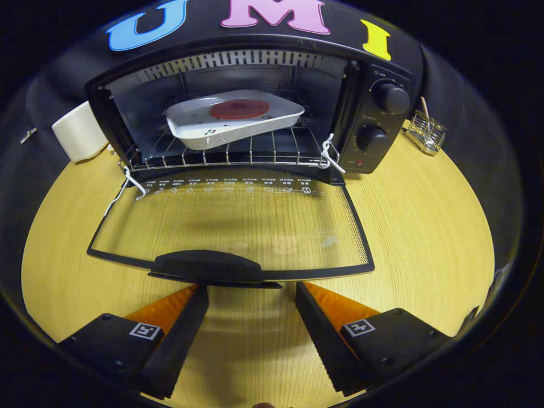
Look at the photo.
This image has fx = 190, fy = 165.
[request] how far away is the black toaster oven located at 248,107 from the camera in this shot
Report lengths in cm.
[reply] 20.8
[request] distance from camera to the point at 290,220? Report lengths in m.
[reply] 0.201
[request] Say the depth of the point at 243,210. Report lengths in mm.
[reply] 203
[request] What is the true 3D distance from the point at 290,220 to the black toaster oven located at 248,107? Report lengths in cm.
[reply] 17.0
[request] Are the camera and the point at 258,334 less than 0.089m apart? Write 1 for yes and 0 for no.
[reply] 0
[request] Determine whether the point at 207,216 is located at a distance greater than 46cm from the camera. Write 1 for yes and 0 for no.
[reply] 0
